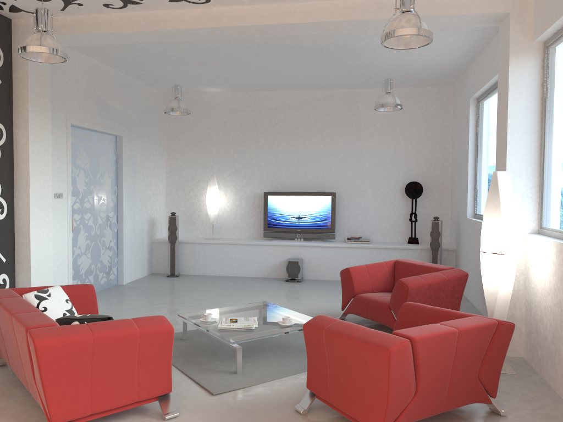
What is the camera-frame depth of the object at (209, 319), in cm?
483.2
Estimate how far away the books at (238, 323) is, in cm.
470.9
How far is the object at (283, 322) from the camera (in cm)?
473.6
